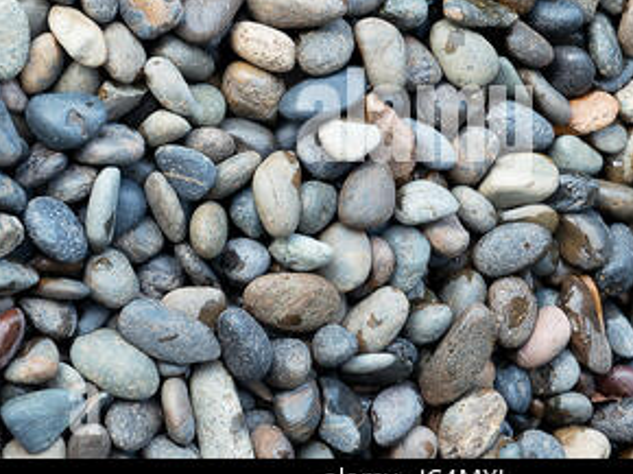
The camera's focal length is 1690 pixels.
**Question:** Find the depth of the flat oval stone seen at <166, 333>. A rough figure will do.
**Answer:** The depth is 79 cm.

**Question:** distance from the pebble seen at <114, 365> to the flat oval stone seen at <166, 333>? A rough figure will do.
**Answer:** Somewhere around 3 cm.

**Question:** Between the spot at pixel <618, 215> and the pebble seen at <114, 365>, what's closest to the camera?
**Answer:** The closer one is the pebble seen at <114, 365>.

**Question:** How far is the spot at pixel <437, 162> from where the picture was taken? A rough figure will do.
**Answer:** Approximately 86 cm.

